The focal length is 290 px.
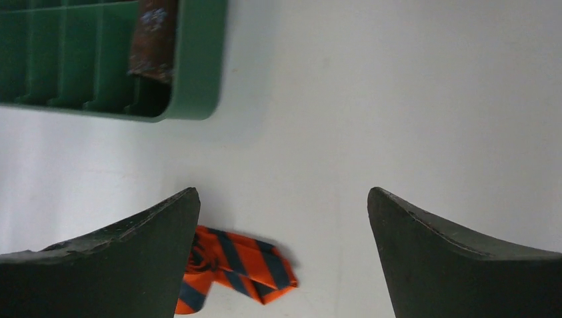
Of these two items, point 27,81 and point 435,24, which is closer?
point 435,24

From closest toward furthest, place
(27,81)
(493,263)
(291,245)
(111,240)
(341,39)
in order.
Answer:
(493,263) < (111,240) < (341,39) < (291,245) < (27,81)

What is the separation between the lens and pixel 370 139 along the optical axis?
0.898 feet

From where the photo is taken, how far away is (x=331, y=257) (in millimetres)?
292

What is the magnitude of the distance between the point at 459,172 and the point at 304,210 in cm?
14.7

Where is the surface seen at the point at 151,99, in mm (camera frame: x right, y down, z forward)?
(-136, -63, 301)

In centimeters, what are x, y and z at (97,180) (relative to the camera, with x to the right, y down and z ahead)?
(-26.2, 3.0, 40.7)

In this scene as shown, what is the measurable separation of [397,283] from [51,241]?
535mm

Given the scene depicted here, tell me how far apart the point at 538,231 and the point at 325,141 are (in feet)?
0.627

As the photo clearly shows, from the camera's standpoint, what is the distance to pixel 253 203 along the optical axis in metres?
0.321

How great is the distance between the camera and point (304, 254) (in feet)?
0.991

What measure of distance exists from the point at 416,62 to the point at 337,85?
7.3 centimetres

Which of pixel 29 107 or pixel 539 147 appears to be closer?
pixel 539 147

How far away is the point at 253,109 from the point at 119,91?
0.155m

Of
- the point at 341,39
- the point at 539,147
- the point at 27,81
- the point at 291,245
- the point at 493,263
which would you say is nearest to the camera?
the point at 493,263

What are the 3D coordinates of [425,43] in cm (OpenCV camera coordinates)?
(12.9, -10.4, 25.3)

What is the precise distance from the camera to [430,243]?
84 millimetres

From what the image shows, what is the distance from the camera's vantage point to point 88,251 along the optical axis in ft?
0.243

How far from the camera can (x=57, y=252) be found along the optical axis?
7.4cm

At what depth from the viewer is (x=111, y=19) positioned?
0.304 meters

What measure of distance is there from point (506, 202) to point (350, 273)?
0.496ft

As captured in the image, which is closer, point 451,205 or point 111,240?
point 111,240

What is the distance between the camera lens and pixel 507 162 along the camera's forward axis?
235 millimetres
